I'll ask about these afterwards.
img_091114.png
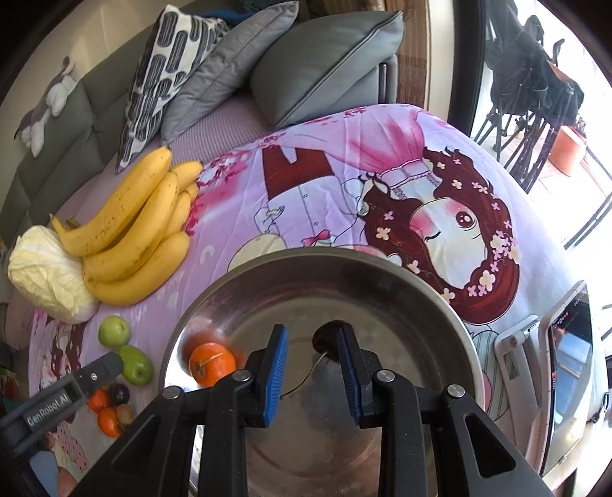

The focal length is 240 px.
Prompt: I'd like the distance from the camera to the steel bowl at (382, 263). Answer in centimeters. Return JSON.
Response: {"result_cm": 15.4}

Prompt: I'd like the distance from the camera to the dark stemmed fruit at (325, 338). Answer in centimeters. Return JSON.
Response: {"result_cm": 15.1}

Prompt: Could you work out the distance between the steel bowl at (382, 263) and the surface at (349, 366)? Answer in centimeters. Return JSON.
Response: {"result_cm": 8.7}

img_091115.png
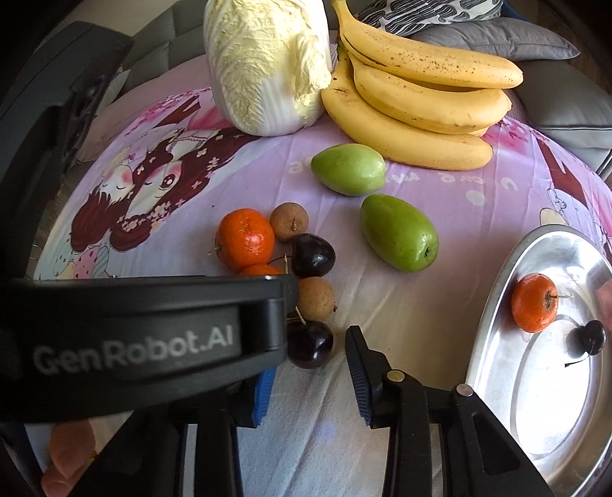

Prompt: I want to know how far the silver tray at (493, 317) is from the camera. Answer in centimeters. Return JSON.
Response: {"result_cm": 8.9}

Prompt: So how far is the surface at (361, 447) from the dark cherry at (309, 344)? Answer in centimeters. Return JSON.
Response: {"result_cm": 6.7}

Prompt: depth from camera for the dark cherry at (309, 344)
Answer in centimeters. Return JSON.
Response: {"result_cm": 11.2}

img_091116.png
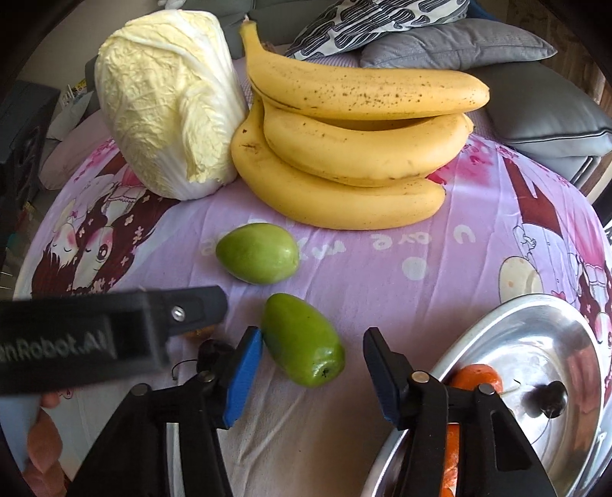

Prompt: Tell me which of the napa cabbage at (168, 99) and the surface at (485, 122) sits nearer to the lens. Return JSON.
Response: {"result": "napa cabbage at (168, 99)"}

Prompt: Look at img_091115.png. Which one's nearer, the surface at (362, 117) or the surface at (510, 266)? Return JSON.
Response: {"result": "surface at (510, 266)"}

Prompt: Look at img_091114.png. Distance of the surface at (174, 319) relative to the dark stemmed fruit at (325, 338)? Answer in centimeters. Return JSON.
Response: {"result_cm": 15.1}

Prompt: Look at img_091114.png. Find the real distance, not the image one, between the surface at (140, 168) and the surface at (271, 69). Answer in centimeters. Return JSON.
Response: {"result_cm": 30.4}

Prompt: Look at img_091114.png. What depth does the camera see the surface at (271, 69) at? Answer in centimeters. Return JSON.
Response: {"result_cm": 30.4}

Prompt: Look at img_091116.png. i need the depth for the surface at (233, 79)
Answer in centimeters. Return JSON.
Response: {"result_cm": 11.3}

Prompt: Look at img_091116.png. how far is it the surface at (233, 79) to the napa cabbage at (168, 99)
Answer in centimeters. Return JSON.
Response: {"result_cm": 5.0}

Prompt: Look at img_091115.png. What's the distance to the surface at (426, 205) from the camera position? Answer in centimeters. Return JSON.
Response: {"result_cm": 15.2}

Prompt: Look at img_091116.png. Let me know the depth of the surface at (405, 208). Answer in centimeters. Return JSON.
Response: {"result_cm": 15.4}

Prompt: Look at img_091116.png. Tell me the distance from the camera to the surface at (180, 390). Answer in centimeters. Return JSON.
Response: {"result_cm": 6.7}

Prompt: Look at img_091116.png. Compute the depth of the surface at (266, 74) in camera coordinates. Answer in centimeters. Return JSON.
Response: {"result_cm": 10.3}

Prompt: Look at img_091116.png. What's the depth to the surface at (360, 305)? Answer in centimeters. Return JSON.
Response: {"result_cm": 14.1}

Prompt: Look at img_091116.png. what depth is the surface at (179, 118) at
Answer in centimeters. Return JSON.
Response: {"result_cm": 9.6}

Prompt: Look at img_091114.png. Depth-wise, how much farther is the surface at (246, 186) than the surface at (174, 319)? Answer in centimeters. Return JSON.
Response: {"result_cm": 6.8}

